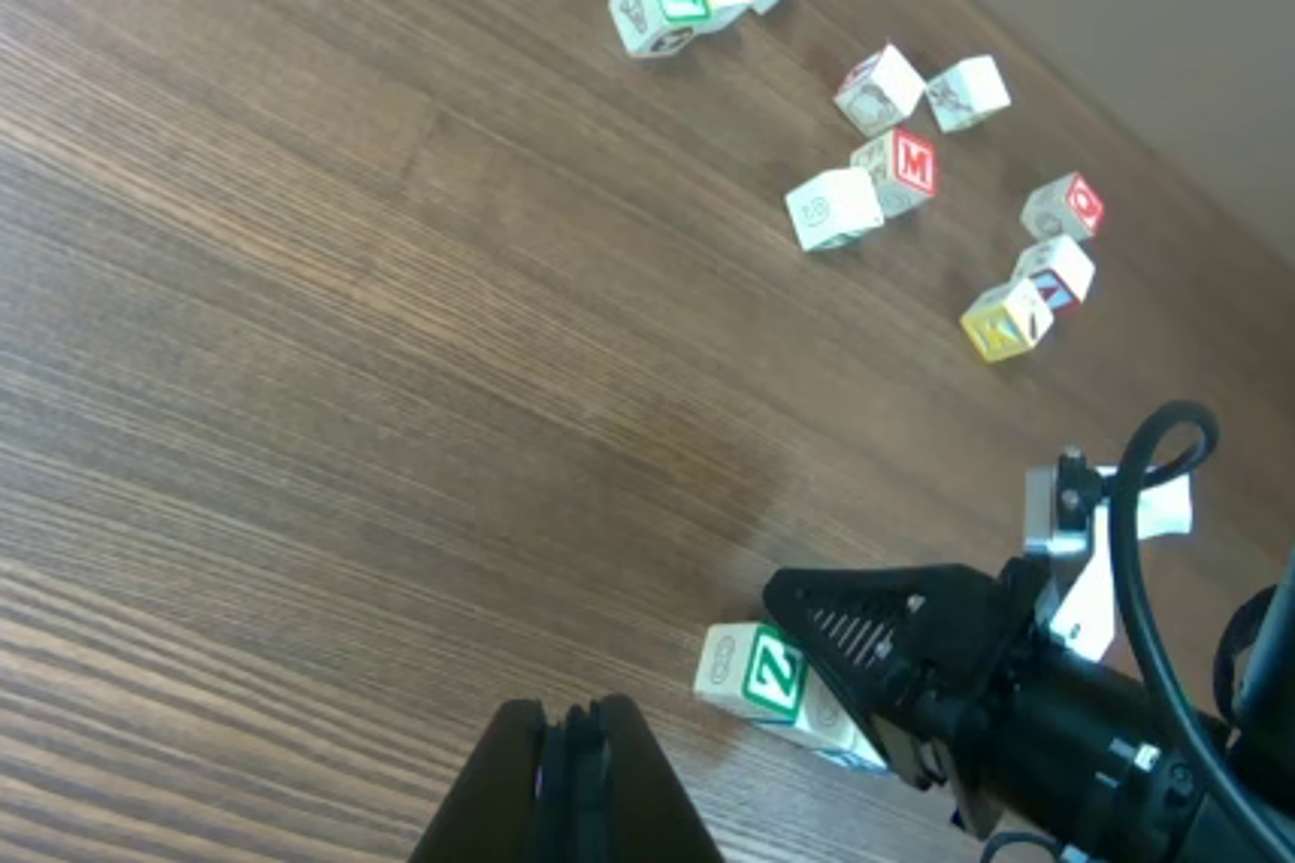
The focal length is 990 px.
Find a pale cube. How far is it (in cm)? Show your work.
Pixel: (878, 98)
Edges: (850, 120), (912, 67)
Size in pixels = √((912 - 850)² + (120 - 67)²) = 82 px
Real size ≈ 4.0 cm
Distance = focal length · real size / size in pixels = 990 · 4.0 / 82 = 48.3 cm
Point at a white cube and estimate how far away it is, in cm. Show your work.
Pixel: (830, 204)
Edges: (793, 222), (876, 195)
Size in pixels = √((876 - 793)² + (222 - 195)²) = 87 px
Real size ≈ 4.0 cm
Distance = focal length · real size / size in pixels = 990 · 4.0 / 87 = 45.5 cm
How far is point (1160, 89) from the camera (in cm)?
63.7
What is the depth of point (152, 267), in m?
0.32
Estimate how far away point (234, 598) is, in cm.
31.4
